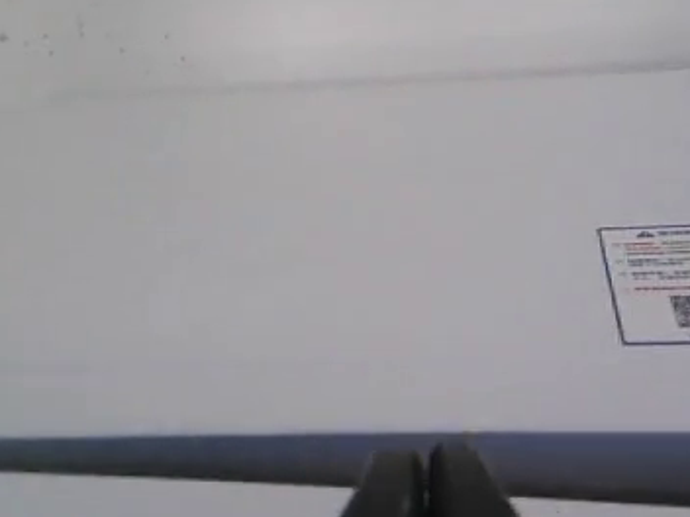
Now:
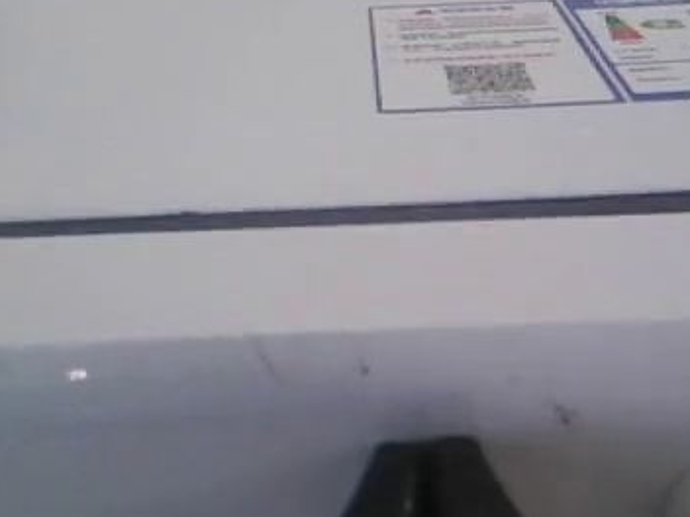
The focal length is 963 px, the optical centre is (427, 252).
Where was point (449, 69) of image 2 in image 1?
[674, 299]
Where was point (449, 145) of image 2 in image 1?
[685, 384]
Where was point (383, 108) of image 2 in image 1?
[625, 340]
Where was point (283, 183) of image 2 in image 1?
[560, 415]
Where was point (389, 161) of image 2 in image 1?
[638, 398]
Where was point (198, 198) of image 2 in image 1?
[500, 428]
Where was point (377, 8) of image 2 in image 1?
[605, 230]
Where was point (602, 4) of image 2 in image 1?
out of view
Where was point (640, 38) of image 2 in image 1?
out of view
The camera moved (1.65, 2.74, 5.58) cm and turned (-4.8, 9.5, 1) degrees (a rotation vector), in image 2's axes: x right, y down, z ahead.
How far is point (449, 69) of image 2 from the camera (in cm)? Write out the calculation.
Same point in image 1: (674, 299)
Lens distortion: small
With the camera's turn undone = (674, 299) rotated by (4.8, -9.5, -1) degrees = (509, 215)
Disparity in y = 215 - 69 = 146 px
Pixels from centre = 215 - 252 = -37 px
Depth = (focal length · move down - pixels from centre · move ahead) / disparity = (963 · 2.74 - (-37) · 5.58) / 146 = (2638.62 - (-206.46)) / 146 = 2845.08 / 146 = 19.5 cm
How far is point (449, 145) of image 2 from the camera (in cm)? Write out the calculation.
Same point in image 1: (685, 384)
Lens distortion: small
With the camera's turn undone = (685, 384) rotated by (4.8, -9.5, -1) degrees = (520, 297)
Disparity in y = 297 - 145 = 152 px
Pixels from centre = 297 - 252 = 45 px
Depth = (focal length · move down - pixels from centre · move ahead) / disparity = (963 · 2.74 - 45 · 5.58) / 152 = (2638.62 - 251.1) / 152 = 2387.52 / 152 = 15.7 cm
